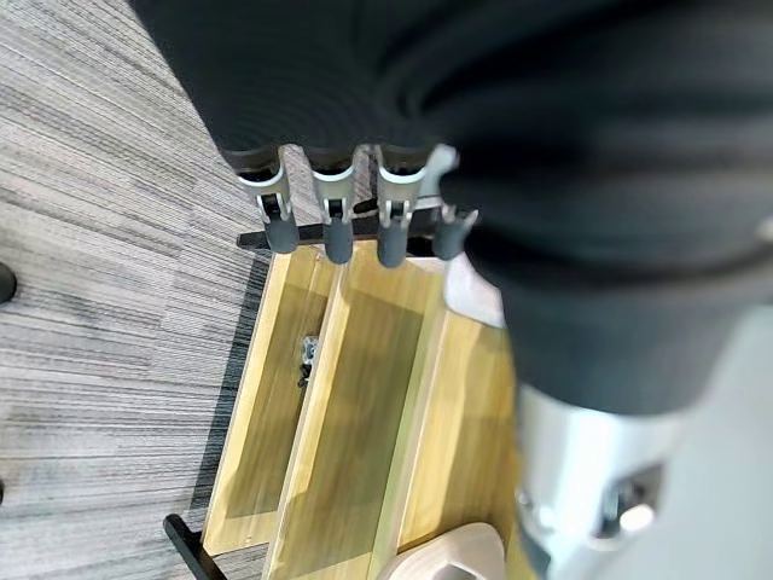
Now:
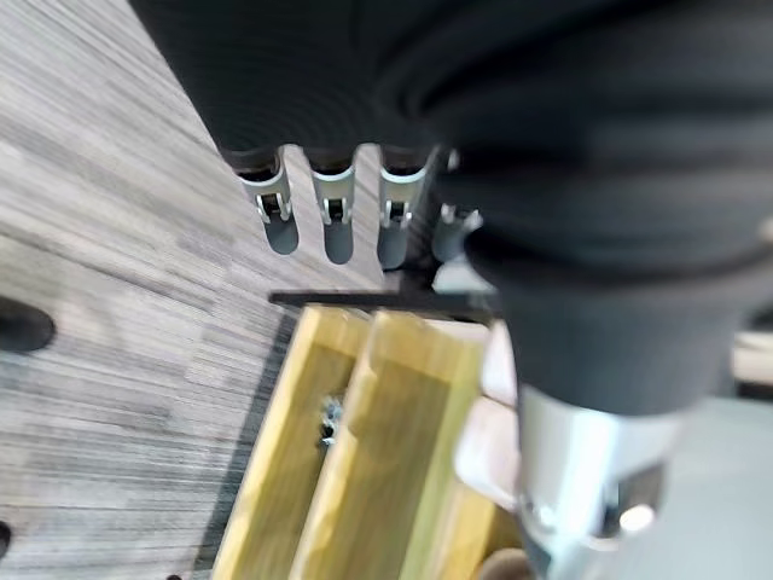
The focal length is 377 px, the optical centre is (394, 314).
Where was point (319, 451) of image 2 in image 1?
[300, 389]
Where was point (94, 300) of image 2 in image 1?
[53, 249]
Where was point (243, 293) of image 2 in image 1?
[210, 237]
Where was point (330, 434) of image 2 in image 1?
[308, 373]
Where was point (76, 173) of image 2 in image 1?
[15, 111]
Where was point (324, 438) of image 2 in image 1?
[304, 376]
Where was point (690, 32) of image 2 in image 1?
on the gripper
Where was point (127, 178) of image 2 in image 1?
[70, 115]
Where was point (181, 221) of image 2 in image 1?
[135, 162]
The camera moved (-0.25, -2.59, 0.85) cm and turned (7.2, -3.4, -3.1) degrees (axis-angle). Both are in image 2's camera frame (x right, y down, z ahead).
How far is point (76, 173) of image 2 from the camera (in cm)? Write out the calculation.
In image 1: (15, 111)
Lens distortion: too large to triangulate
Depth by eye ≈ 52.3 cm
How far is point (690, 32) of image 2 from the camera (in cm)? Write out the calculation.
In image 1: it moves with the camera, so can't triangulate
Depth by eye ≈ 4.1 cm
